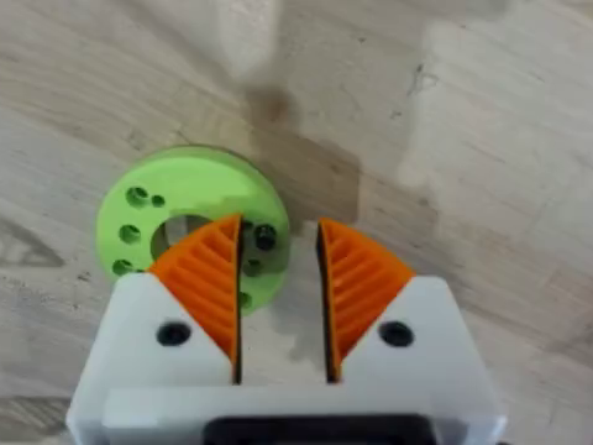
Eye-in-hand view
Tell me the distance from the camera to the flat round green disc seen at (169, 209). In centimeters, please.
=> It's roughly 18.9 cm from the lens.
